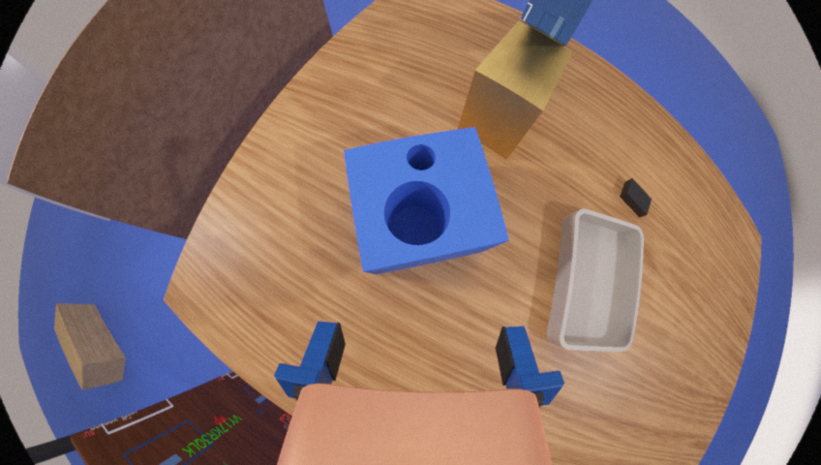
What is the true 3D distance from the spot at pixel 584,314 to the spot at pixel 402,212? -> 22.8 cm
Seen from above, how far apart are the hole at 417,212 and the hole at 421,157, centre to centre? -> 4.3 cm
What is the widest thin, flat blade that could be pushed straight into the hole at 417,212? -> 4.7 cm
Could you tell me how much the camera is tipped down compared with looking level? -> 80°
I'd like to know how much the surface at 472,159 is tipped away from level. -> 0°
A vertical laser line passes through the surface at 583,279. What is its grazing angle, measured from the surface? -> 90°
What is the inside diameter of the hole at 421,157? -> 2.2 cm
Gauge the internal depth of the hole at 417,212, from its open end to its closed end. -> 6.7 cm
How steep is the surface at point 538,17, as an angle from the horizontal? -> 57°
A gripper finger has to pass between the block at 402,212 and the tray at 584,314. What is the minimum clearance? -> 8.8 cm
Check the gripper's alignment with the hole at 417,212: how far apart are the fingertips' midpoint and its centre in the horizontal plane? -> 8.0 cm
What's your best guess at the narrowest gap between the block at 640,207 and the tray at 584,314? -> 3.6 cm
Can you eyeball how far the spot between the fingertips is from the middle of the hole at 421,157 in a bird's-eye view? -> 12.3 cm
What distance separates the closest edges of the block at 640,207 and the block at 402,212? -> 20.7 cm
